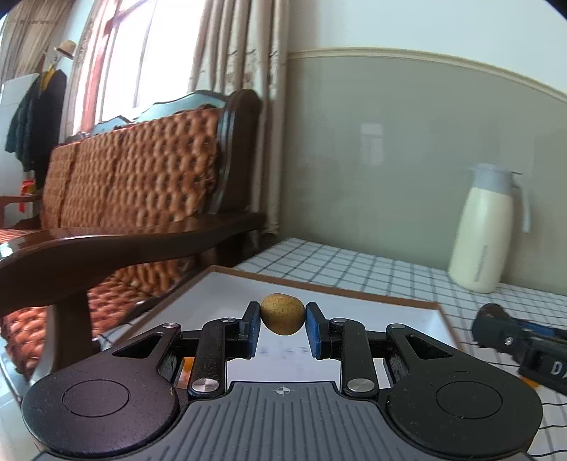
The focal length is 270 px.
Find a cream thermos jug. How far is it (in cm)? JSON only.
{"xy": [481, 247], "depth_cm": 43.6}
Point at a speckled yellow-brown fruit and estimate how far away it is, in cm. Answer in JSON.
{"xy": [282, 312], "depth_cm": 13.6}
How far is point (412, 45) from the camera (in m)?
0.51
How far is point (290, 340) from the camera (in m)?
0.30
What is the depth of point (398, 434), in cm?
4.3
